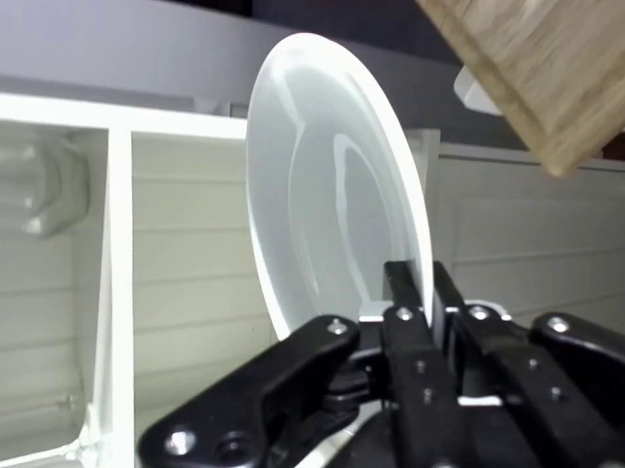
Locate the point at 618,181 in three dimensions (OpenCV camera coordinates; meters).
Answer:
(0.378, -0.065, 0.580)

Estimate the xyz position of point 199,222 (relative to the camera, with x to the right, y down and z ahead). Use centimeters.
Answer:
(-14.6, -1.5, 62.3)

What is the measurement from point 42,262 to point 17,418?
17.3 centimetres

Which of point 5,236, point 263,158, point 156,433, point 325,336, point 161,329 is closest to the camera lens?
point 156,433

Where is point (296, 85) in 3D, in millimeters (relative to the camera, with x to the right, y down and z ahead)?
(-7, -69, 223)

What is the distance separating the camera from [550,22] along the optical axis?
0.796ft

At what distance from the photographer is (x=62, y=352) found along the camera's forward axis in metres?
0.55

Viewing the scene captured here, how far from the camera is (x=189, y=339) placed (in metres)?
0.64

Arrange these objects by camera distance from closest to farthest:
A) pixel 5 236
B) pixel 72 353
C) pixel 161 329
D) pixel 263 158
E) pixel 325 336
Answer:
pixel 325 336, pixel 263 158, pixel 5 236, pixel 72 353, pixel 161 329

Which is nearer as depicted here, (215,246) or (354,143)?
(354,143)

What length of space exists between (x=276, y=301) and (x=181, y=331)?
387 mm

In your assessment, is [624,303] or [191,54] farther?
[624,303]

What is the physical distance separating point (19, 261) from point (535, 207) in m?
0.55

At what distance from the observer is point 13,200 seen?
19.32 inches

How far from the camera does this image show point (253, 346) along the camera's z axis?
0.69m

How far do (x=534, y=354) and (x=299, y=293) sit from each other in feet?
0.63

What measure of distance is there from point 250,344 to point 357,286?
0.48m

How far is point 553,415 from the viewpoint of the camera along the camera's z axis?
8.1 cm

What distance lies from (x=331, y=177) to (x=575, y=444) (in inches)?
7.22

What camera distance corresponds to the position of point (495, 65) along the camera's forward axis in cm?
27.5

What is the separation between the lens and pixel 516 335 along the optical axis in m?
0.12

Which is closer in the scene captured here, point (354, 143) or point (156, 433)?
point (156, 433)

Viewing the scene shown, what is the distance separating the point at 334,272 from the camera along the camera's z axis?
0.856 ft
